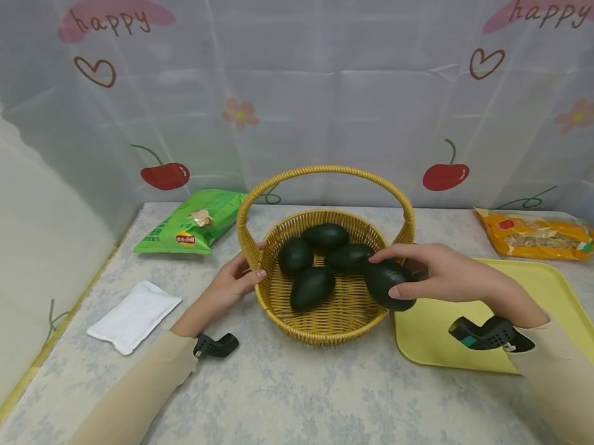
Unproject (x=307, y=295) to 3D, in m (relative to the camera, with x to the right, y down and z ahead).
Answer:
(0.017, 0.129, 0.471)

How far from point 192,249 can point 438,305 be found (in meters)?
0.438

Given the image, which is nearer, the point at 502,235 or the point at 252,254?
the point at 252,254

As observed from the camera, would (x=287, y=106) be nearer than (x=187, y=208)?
Yes

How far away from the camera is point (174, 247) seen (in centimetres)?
56.5

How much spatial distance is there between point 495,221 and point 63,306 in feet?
2.708

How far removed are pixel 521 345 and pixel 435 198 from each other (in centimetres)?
42.5

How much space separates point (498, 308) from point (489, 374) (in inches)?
7.12

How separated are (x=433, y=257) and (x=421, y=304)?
17.0 centimetres

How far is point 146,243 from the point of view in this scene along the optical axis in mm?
580

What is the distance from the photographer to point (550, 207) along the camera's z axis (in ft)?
2.187

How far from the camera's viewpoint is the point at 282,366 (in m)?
0.441

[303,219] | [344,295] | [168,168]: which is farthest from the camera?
[168,168]

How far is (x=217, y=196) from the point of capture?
2.060 feet

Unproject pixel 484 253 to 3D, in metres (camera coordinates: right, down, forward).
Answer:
(0.368, 0.067, 0.565)

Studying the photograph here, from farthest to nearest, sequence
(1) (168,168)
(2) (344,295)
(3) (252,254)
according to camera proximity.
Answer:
1. (1) (168,168)
2. (2) (344,295)
3. (3) (252,254)

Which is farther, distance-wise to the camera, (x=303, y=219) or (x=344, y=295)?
(x=303, y=219)

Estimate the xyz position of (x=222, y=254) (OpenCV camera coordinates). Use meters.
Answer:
(-0.151, 0.073, 0.606)

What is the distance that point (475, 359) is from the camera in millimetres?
420

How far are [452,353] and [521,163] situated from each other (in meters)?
0.451

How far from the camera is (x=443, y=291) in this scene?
32.5 cm

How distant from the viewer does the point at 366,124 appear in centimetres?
53.8

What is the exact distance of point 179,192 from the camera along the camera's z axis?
72.5 cm
